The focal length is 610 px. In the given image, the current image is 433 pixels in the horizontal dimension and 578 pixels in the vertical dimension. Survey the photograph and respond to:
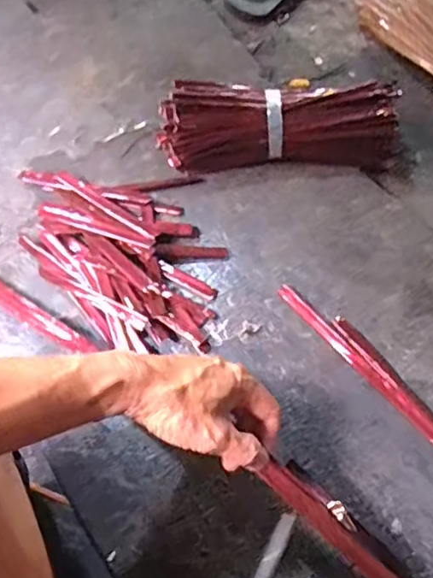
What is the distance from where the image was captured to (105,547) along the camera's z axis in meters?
0.49

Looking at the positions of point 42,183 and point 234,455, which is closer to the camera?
point 234,455

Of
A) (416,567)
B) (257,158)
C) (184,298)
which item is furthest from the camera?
(257,158)

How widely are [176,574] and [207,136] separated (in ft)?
1.36

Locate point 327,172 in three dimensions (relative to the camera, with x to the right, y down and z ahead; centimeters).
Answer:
(11.9, -12.5, 65.6)

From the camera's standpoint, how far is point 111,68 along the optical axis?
0.73m

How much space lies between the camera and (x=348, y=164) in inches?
25.79

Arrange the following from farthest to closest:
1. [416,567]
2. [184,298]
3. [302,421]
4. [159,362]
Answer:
[184,298] → [302,421] → [416,567] → [159,362]

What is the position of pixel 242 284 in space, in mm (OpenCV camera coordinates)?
(25, -4, 602)

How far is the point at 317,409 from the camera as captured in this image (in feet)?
1.77

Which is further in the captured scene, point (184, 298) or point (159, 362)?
point (184, 298)

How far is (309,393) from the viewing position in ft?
1.80

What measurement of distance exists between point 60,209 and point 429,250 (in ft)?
1.24

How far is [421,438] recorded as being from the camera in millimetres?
522

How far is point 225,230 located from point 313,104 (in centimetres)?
15.5

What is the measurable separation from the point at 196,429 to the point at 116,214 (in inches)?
11.89

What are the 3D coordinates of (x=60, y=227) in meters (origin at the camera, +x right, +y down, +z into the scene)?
(-0.159, -0.063, 0.632)

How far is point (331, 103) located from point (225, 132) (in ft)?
0.37

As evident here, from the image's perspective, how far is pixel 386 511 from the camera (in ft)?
1.63

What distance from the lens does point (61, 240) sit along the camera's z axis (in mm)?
625

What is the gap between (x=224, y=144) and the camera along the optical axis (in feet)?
2.11

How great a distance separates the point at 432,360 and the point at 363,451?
108mm

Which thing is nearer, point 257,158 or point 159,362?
point 159,362
